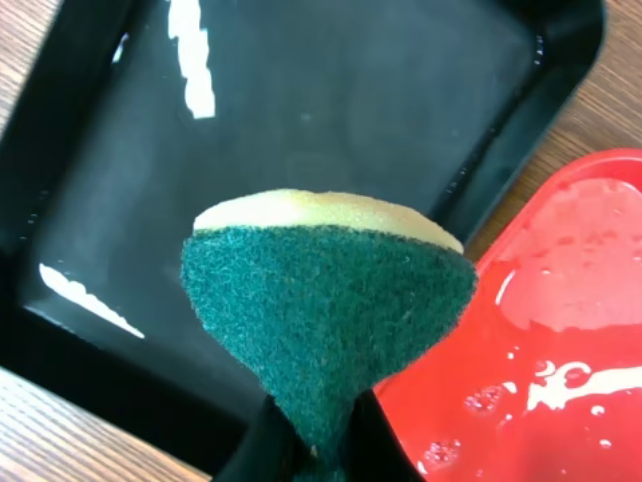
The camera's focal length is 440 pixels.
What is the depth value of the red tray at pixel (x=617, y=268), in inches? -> Estimated at 8.9 in.
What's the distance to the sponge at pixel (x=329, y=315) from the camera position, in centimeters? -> Roughly 7.1 cm from the viewpoint.
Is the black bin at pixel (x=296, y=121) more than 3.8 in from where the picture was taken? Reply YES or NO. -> YES.
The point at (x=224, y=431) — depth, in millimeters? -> Close to 240 mm.
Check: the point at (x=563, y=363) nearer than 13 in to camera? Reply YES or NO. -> YES.
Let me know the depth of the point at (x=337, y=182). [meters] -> The depth is 0.217 m.
